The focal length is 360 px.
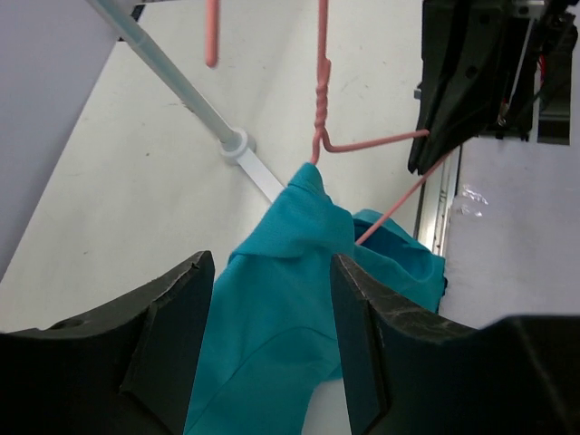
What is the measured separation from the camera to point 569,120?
46.7cm

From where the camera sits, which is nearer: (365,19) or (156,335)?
(156,335)

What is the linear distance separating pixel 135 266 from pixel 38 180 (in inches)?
12.47

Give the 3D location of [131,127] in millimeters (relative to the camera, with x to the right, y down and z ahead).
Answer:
(-298, -184, 697)

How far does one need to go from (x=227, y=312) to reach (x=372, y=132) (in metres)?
0.42

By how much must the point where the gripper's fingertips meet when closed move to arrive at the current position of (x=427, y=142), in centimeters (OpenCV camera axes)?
(11.8, -7.8, 12.7)

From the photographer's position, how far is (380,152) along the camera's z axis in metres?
0.53

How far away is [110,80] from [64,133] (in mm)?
150

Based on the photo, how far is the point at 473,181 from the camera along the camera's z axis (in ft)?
1.55

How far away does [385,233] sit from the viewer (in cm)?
33.5

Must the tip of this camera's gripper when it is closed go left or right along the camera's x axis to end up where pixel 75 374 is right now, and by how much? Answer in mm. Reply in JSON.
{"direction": "left", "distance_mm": 28}

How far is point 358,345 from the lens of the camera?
3.77 inches

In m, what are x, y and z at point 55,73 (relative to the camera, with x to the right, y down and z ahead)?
(-0.454, -0.294, 0.702)

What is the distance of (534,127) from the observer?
476mm

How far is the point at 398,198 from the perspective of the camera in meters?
0.49

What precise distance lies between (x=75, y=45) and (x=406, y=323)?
34.78 inches

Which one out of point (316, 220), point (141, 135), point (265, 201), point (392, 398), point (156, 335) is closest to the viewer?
point (392, 398)

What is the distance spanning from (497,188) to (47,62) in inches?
32.13

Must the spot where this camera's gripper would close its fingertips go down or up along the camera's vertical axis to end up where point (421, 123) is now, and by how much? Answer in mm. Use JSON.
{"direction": "up", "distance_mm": 93}

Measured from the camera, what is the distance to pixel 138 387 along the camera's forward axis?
7.9cm

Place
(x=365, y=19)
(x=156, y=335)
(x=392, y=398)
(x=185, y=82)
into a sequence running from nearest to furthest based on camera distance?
(x=392, y=398) → (x=156, y=335) → (x=185, y=82) → (x=365, y=19)

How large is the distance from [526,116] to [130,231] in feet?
2.07

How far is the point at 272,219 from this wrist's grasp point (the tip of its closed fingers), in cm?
4.4

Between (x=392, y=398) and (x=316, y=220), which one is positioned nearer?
(x=392, y=398)

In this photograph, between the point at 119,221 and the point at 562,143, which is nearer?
the point at 562,143

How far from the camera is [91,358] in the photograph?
6.0cm

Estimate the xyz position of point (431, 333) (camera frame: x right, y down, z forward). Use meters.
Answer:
(0.029, 0.021, 0.068)
